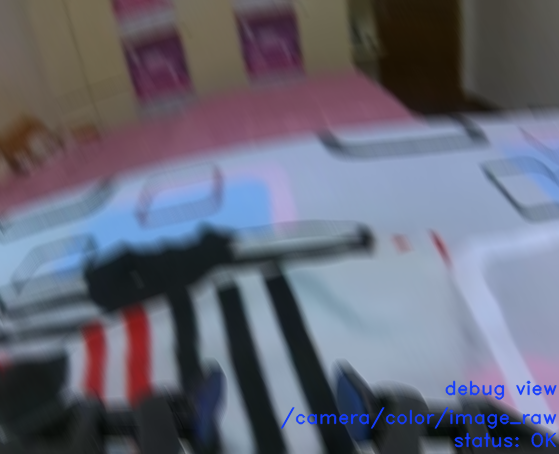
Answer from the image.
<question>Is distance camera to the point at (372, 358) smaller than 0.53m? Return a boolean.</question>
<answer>True</answer>
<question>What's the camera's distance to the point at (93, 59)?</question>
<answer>About 2.2m</answer>
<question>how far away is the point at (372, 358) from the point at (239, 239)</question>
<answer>About 0.2m</answer>
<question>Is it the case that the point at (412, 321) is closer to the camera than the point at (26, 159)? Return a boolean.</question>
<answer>True</answer>
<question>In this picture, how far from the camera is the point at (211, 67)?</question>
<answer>About 2.4m</answer>
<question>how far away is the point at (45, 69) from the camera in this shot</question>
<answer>About 2.2m</answer>
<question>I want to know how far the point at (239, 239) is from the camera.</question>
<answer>About 0.4m</answer>
